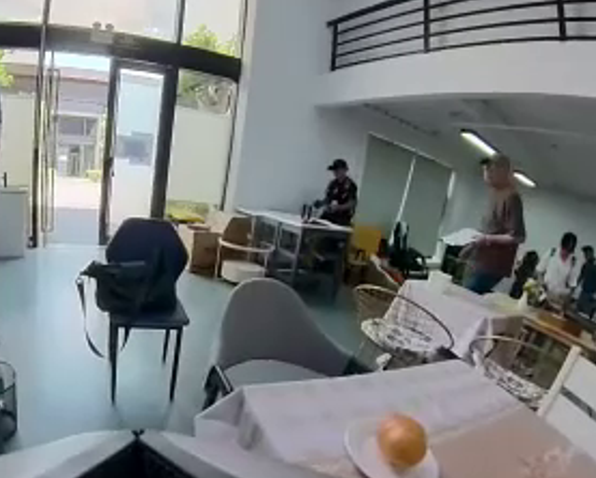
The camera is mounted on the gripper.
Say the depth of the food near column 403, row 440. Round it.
0.4 m from the camera.
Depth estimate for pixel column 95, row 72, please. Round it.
Looks like 3.2 m.
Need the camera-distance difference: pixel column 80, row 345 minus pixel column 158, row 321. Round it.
About 0.3 m further away.
